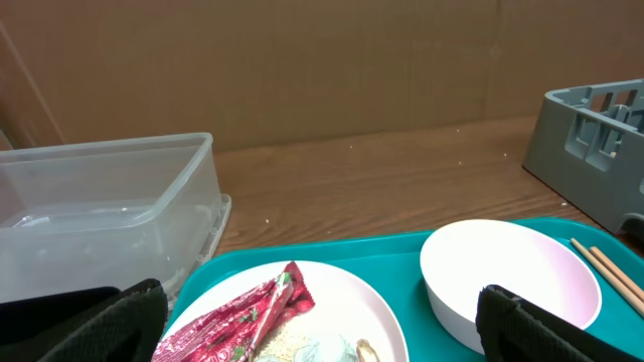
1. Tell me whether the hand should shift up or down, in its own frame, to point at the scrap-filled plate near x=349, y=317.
Down
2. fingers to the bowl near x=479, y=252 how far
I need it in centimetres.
About 24.6 cm
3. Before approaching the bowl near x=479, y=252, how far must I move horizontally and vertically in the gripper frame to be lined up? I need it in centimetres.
Right by 14.2 cm / down by 11.5 cm
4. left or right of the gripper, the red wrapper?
Left
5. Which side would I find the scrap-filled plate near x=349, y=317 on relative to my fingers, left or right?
Right
